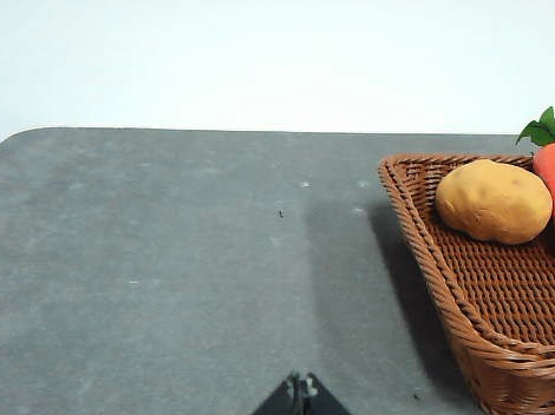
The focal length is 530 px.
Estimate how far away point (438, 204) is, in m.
0.455
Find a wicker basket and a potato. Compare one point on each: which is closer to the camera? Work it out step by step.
Wicker basket: pixel (548, 347), depth ≈ 24.7 cm
Potato: pixel (494, 201), depth ≈ 41.2 cm
Compare the depths: 24.7 < 41.2
Answer: wicker basket
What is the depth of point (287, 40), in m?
0.676
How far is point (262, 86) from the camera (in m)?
0.702
